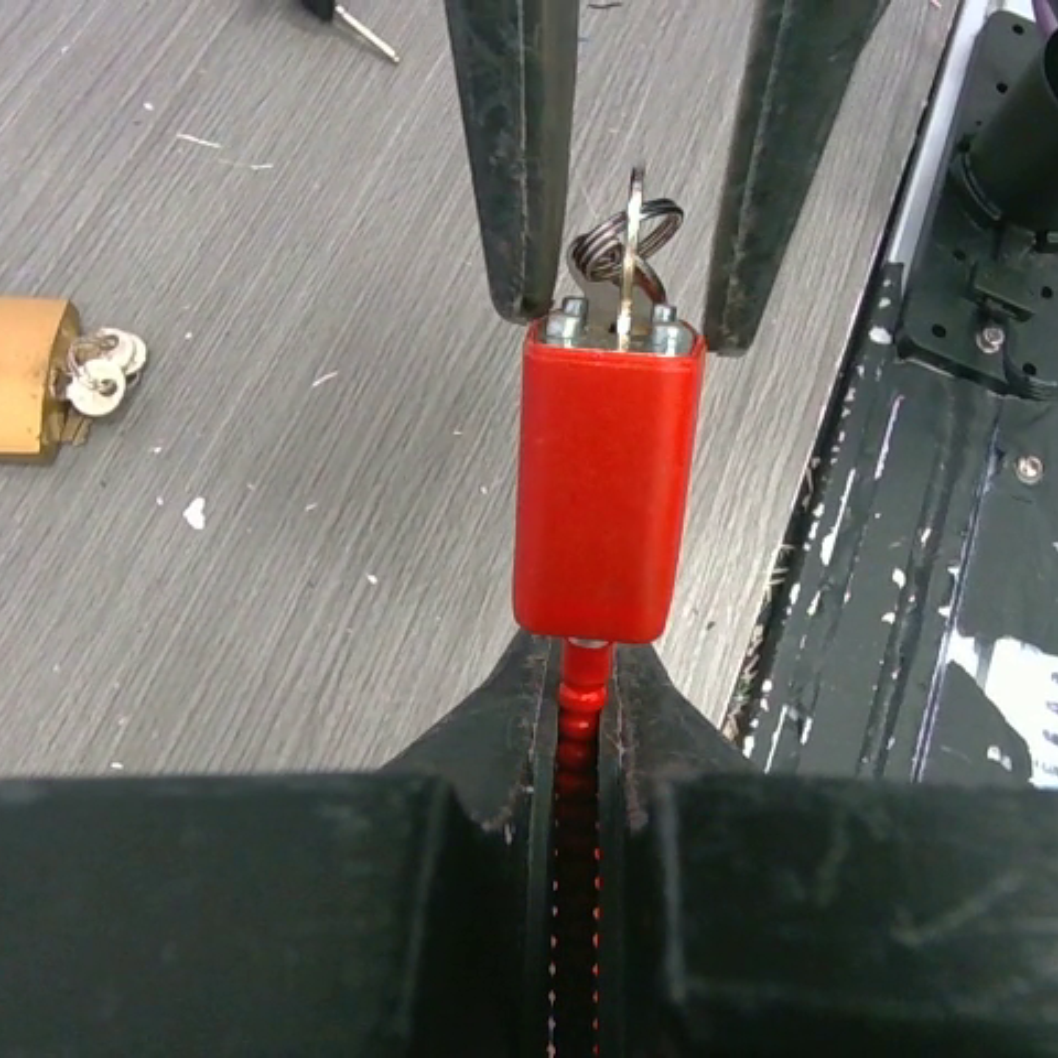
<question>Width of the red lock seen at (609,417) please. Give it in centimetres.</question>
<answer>1.6 centimetres</answer>
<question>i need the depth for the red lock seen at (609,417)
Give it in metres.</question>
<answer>0.082 metres</answer>
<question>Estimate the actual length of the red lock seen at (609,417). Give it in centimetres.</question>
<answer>3.0 centimetres</answer>
